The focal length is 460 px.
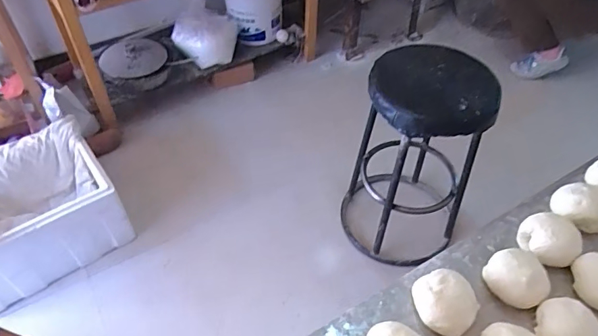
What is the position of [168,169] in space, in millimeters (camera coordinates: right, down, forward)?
(-563, 4, 1965)

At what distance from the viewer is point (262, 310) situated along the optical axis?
1492 mm

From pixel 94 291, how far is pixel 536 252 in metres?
1.326

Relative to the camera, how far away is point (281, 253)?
160.3cm

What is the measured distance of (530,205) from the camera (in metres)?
0.620

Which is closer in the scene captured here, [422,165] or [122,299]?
[122,299]

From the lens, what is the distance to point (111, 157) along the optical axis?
190.3cm

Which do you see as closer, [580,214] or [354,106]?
[580,214]

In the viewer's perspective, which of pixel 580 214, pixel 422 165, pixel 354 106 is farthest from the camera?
pixel 354 106

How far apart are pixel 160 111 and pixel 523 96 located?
172.3 centimetres

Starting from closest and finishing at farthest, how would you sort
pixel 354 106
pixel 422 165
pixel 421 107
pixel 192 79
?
pixel 421 107 < pixel 422 165 < pixel 192 79 < pixel 354 106

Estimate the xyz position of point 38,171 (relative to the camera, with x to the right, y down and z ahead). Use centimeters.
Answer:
(-80.9, 0.9, 141.2)

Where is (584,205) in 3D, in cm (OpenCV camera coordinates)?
(35.8, 4.7, 57.6)

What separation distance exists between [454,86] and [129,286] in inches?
45.25

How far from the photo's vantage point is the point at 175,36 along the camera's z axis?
1.878 metres

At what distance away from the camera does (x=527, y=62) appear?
2166 millimetres

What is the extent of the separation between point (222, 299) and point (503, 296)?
3.739 ft

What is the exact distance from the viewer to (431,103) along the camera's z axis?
1.095m

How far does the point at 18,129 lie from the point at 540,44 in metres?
2.309

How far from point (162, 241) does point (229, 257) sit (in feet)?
0.766

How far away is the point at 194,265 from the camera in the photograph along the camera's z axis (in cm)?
155.3

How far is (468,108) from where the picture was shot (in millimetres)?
1083

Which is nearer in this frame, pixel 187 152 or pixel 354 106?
pixel 187 152
